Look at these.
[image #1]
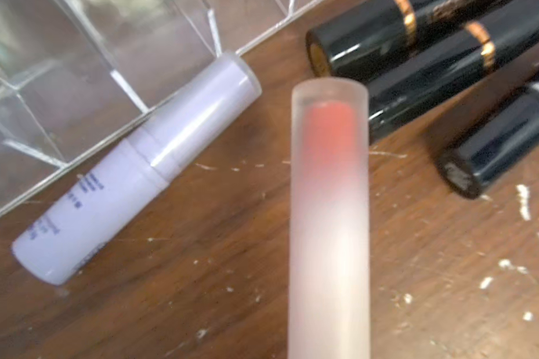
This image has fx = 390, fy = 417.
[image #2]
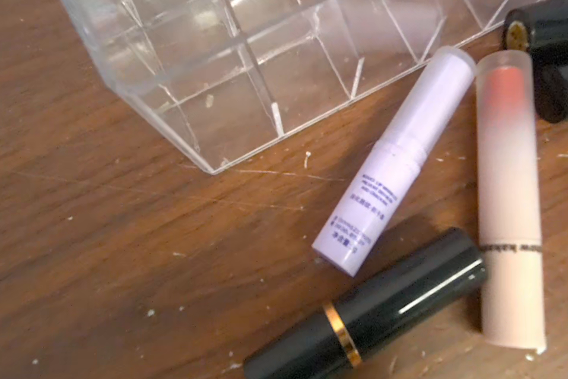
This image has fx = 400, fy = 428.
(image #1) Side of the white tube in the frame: left.
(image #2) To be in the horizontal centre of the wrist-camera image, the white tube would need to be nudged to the left.
